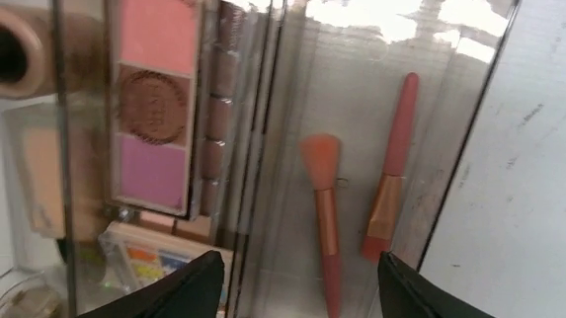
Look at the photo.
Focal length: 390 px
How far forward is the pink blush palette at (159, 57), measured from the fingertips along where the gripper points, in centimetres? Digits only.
7.5
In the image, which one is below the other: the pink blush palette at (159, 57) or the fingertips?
the fingertips
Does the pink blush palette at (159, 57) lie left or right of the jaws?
left
